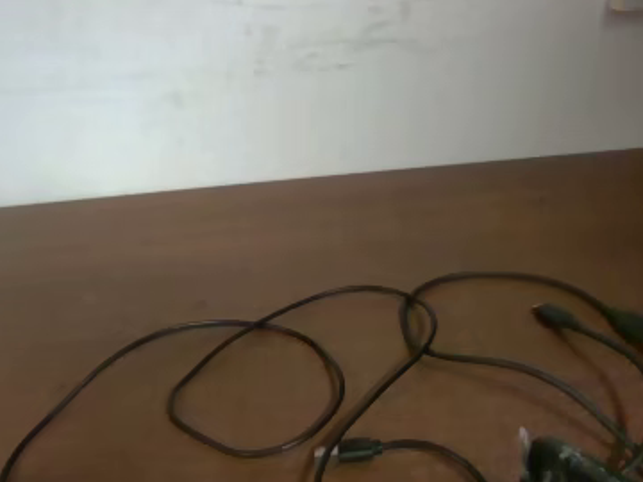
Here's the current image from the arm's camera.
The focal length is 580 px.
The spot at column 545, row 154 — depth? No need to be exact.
65 cm
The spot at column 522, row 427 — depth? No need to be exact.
32 cm
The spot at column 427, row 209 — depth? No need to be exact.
55 cm
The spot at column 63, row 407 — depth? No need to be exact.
34 cm
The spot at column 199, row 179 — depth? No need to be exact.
62 cm
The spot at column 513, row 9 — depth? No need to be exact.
58 cm
